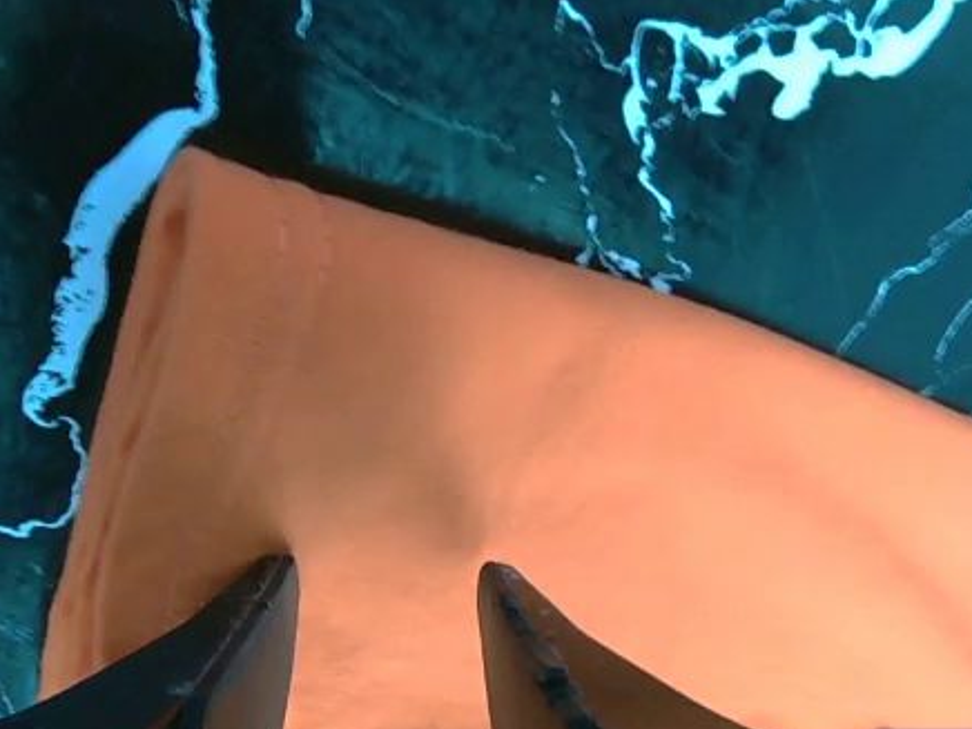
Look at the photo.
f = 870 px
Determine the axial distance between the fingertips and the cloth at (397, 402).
1.5 cm
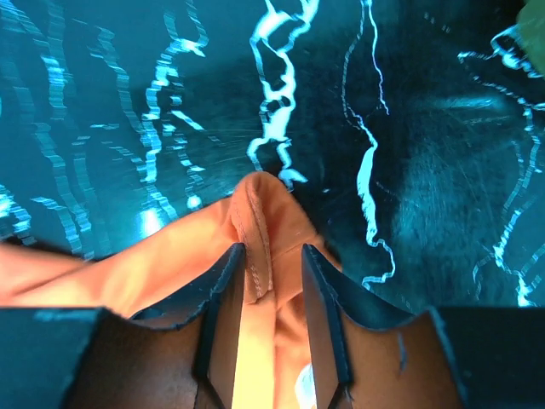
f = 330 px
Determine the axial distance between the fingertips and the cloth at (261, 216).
1.9 cm
